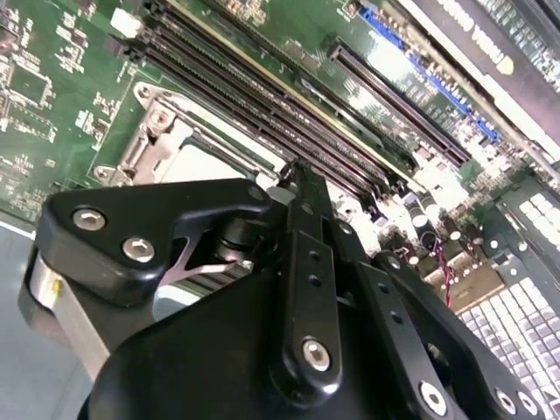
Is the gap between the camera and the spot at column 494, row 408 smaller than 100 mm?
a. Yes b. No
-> a. Yes
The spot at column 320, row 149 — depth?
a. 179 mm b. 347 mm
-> a. 179 mm
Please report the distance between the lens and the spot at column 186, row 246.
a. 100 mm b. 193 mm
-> a. 100 mm
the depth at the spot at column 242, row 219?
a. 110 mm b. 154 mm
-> a. 110 mm
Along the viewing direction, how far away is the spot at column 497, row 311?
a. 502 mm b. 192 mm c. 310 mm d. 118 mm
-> b. 192 mm
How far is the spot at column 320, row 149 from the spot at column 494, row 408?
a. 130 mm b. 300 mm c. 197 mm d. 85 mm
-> a. 130 mm
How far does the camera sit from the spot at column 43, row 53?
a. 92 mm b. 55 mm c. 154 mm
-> c. 154 mm
